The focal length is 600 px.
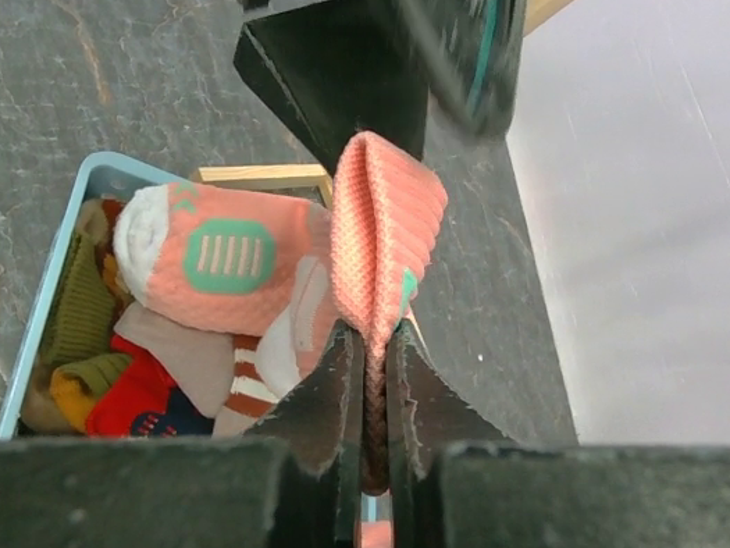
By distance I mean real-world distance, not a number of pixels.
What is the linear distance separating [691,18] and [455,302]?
449 mm

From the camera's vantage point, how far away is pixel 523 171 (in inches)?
33.16

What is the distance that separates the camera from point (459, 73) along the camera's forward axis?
0.413 ft

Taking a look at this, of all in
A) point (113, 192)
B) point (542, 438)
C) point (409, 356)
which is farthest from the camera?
point (542, 438)

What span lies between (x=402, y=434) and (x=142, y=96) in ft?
1.52

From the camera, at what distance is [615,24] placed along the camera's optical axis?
77.0 cm

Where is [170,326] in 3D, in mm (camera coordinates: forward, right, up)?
(337, -108, -29)

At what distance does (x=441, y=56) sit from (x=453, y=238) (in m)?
0.56

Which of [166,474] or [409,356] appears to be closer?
[166,474]

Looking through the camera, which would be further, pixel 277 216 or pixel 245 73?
pixel 277 216

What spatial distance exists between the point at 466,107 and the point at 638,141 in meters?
0.69

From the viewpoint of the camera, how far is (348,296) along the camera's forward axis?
12.9cm

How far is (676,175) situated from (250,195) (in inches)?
21.47

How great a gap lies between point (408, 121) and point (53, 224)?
30.4 cm

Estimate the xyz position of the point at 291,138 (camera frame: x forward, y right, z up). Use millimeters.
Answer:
(565, -69, 128)

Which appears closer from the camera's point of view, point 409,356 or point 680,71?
point 409,356

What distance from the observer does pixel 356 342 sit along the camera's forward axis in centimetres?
12.3

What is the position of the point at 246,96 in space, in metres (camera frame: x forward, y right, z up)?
(0.547, -0.107, 0.161)

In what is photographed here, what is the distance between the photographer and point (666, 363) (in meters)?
0.66

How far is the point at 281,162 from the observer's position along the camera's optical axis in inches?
21.51

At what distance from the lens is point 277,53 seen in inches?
6.91

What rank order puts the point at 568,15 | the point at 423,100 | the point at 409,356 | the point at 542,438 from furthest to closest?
1. the point at 568,15
2. the point at 542,438
3. the point at 423,100
4. the point at 409,356

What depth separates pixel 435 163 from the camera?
707mm
